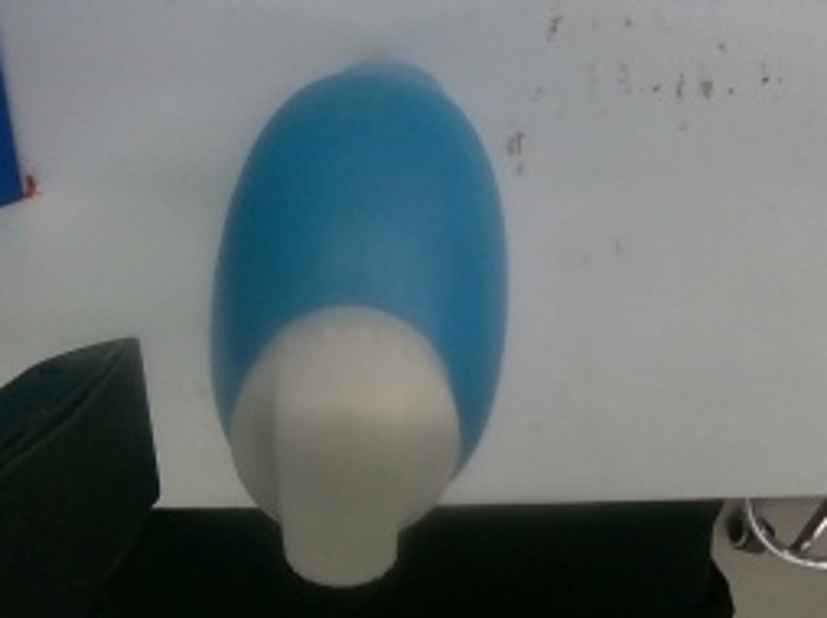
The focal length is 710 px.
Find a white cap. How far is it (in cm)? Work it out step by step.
Position in the image: (343, 417)
Edges: (249, 378), (431, 502)
Span in pixels = √((431 − 249)² + (502 − 378)²) = 220 px
Actual span ≈ 3.2 cm
Distance = focal length × actual span ÷ span in pixels = 710 × 3.2 ÷ 220 = 10.3 cm
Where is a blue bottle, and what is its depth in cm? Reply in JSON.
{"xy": [359, 297], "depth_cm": 10.8}
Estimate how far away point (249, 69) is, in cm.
25.9
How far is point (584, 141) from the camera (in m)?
0.273
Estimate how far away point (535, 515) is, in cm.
39.2
